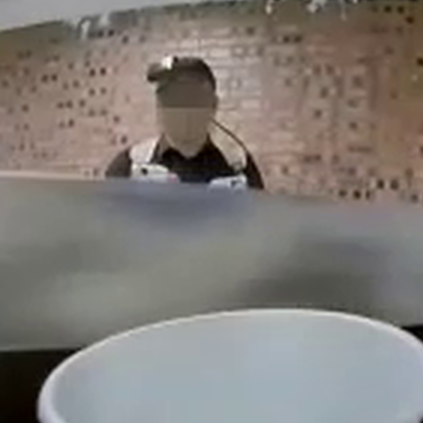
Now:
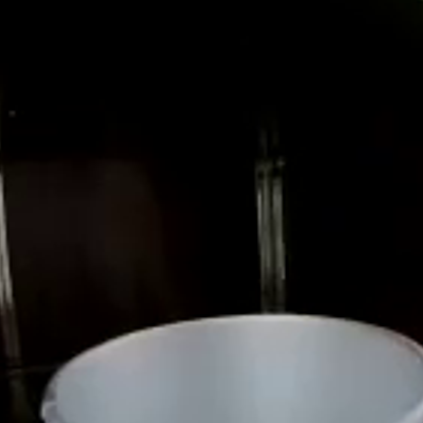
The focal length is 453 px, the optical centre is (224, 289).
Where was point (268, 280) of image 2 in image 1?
hidden
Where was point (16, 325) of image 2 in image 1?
hidden
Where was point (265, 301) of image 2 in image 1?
hidden
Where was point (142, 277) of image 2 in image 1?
hidden
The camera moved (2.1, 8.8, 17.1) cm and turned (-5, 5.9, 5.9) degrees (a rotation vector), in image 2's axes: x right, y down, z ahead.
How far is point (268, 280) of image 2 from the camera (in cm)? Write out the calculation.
In image 1: hidden, so can't triangulate
Depth by eye ≈ 65.9 cm
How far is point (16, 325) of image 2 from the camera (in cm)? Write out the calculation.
In image 1: hidden, so can't triangulate
Depth by eye ≈ 49.6 cm
